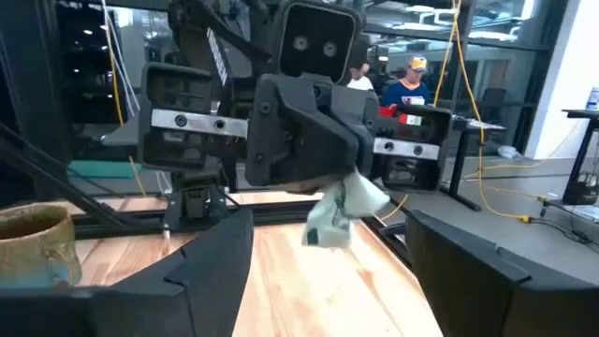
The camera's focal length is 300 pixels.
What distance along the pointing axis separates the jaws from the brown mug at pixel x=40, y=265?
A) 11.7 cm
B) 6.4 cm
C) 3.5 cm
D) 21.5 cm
D)
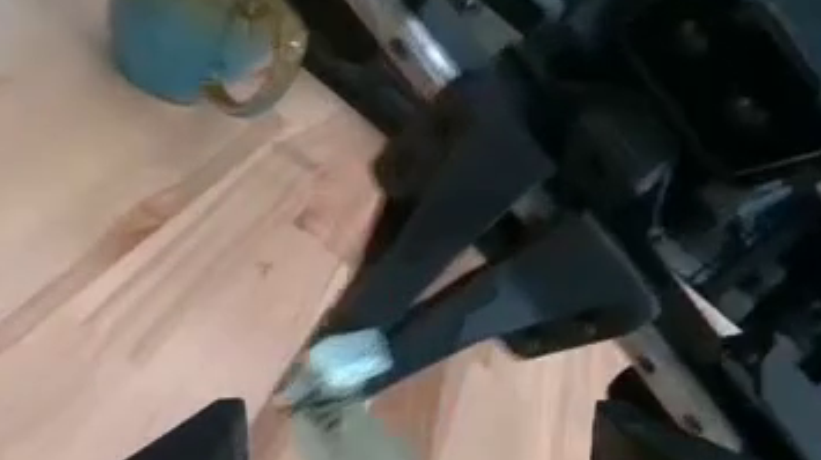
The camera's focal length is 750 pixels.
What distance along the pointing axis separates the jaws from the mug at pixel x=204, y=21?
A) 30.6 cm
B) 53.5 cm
A)
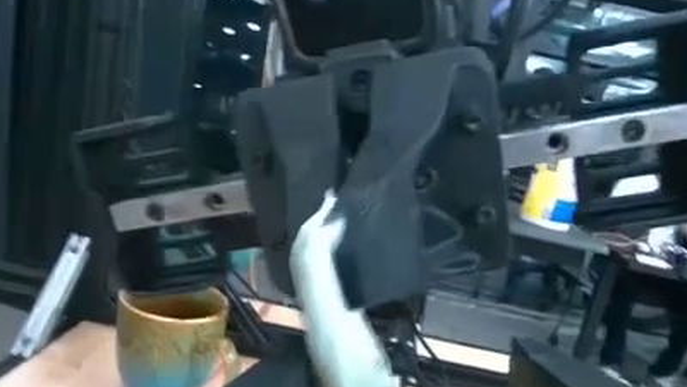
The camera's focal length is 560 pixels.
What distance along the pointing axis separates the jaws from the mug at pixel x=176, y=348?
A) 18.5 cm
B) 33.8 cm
B)
